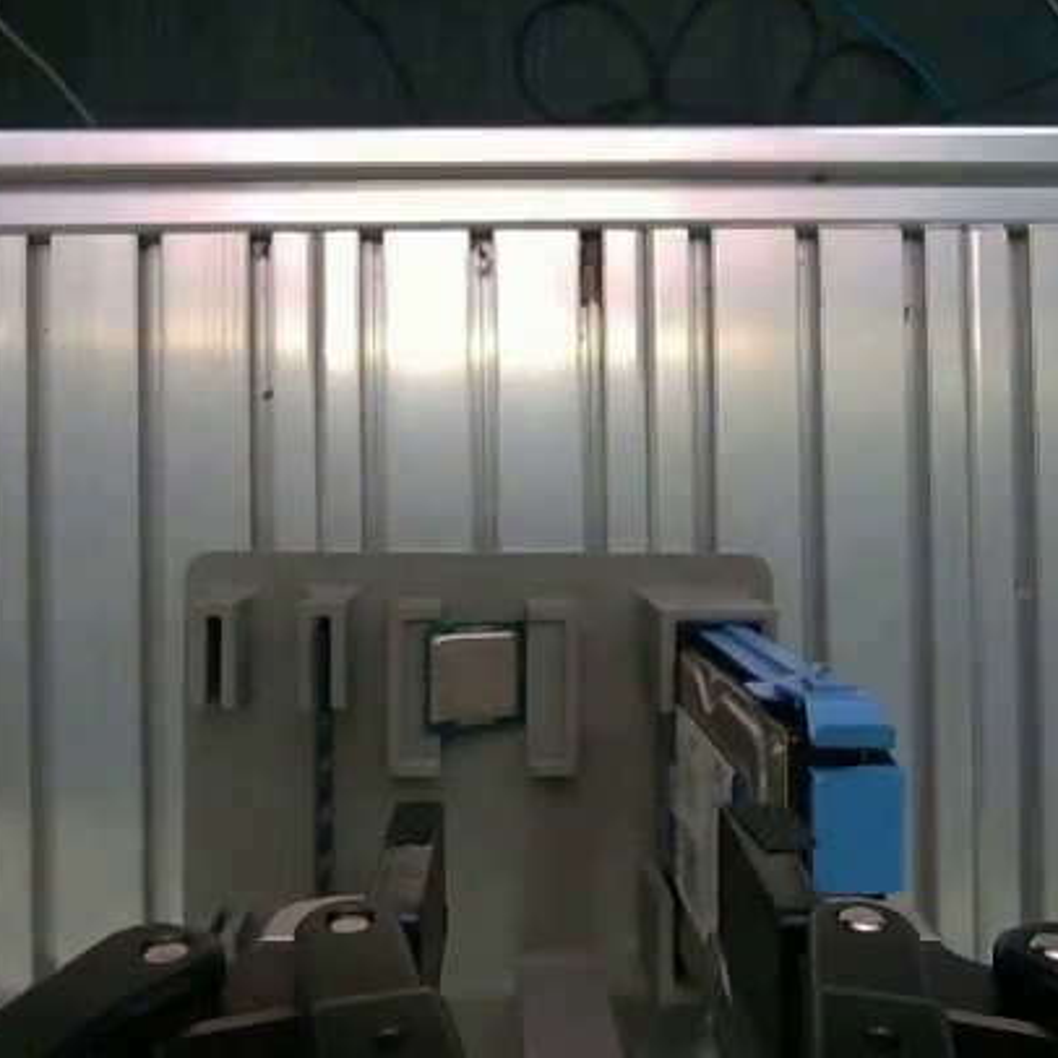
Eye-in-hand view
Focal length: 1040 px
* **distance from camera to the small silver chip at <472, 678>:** 35 cm.
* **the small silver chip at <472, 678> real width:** 3 cm.
